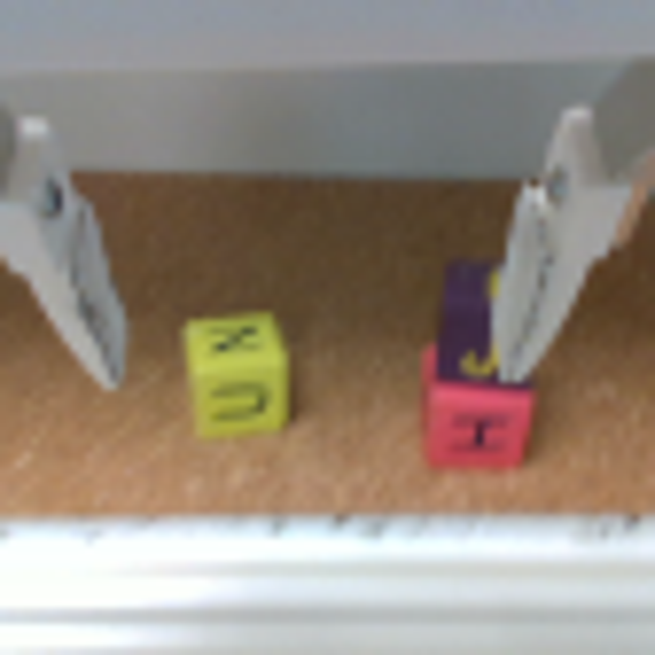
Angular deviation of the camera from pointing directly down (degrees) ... 56
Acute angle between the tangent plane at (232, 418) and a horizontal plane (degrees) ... 90
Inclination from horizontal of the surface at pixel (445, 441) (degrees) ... 87
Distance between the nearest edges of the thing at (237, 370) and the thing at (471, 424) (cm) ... 5.0
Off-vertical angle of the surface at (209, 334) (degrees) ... 85
